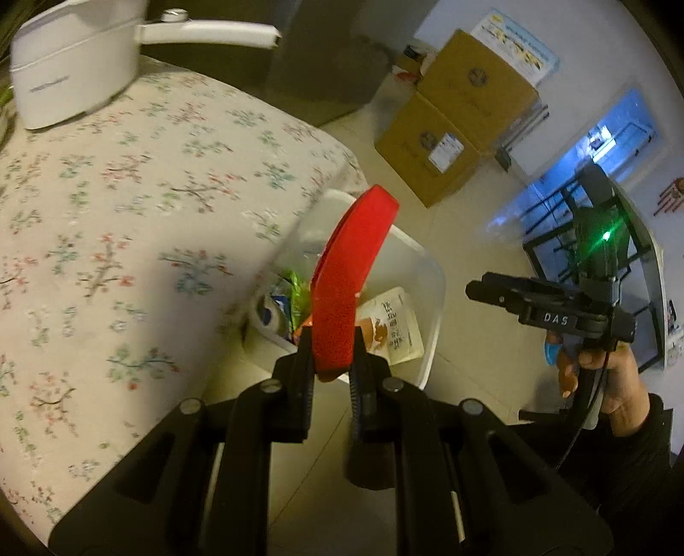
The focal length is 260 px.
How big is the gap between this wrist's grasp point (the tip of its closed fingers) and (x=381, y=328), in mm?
250

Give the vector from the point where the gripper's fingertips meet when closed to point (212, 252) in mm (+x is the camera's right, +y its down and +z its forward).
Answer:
(-91, -48, 58)

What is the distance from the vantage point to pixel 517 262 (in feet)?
3.694

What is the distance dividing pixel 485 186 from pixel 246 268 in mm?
1641

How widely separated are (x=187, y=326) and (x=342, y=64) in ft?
2.453

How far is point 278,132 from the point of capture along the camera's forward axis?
28.8cm

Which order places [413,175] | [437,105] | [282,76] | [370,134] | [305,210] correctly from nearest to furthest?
[305,210] → [282,76] → [437,105] → [413,175] → [370,134]

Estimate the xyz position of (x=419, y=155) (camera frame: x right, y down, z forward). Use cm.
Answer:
(31.5, -40.7, 84.2)

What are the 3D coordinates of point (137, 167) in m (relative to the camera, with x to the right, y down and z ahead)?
(-0.189, -0.100, 0.191)

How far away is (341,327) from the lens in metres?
0.090

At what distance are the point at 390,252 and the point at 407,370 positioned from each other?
0.578 feet

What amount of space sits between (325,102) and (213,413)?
843mm

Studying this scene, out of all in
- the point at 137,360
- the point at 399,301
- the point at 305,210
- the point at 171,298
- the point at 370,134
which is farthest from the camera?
the point at 370,134

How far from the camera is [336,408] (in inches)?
18.78

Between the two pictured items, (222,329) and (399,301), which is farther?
(399,301)

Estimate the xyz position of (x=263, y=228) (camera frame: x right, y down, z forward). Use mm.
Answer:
(-58, -35, 217)

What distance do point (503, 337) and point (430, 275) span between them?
0.696 meters

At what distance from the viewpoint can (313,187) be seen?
0.263 metres

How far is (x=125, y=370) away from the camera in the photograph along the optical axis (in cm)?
12.3

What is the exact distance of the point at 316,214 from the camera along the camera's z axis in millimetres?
364

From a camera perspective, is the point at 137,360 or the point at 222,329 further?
the point at 222,329

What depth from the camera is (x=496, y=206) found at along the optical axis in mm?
1308

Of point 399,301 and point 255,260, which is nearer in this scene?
point 255,260

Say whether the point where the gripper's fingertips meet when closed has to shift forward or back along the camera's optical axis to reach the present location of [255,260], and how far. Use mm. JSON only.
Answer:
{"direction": "forward", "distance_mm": 70}

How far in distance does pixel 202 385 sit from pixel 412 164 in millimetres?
942

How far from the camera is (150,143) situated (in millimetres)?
208

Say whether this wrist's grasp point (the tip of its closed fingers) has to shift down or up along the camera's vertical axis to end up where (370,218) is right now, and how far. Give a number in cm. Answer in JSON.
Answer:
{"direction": "up", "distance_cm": 5.2}
